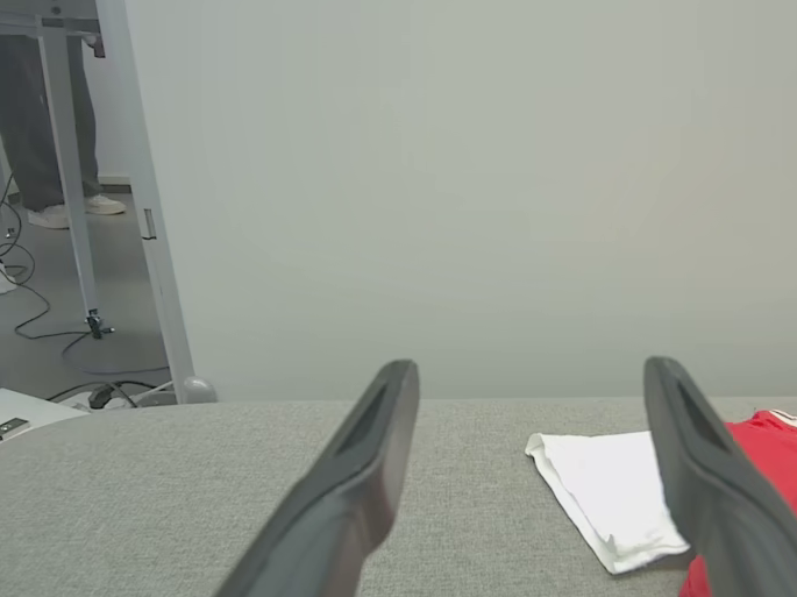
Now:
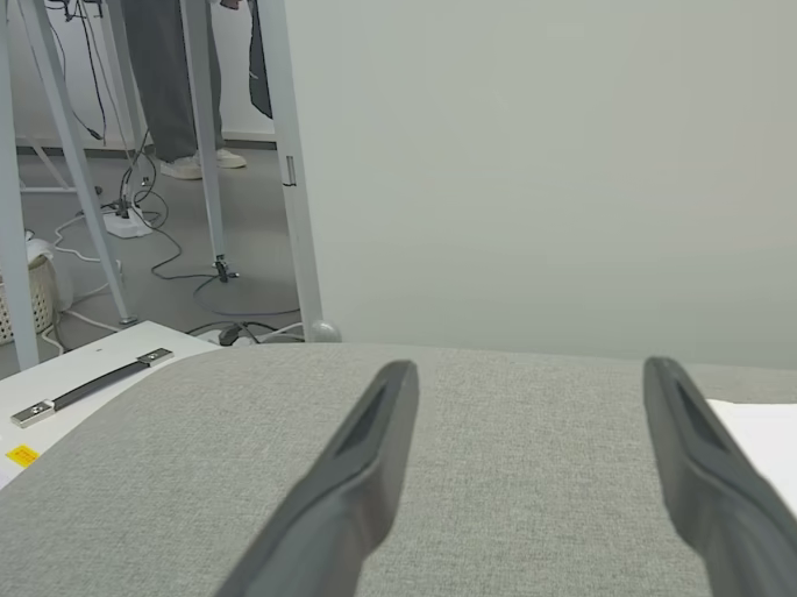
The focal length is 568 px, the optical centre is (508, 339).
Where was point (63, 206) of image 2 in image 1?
out of view
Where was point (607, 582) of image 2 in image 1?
out of view
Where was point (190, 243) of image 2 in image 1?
[59, 298]
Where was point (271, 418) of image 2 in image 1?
[111, 492]
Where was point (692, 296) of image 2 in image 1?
[567, 329]
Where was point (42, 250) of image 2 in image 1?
out of view
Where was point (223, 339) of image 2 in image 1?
[94, 401]
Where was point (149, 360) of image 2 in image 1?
[1, 432]
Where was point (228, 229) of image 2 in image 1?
[101, 281]
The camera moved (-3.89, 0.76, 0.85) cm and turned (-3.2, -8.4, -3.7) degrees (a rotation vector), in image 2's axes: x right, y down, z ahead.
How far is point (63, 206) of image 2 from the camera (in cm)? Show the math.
In image 1: out of view, so can't triangulate
Depth by eye ≈ 178.6 cm
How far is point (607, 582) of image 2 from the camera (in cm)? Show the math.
In image 1: out of view, so can't triangulate
Depth by eye ≈ 24.7 cm
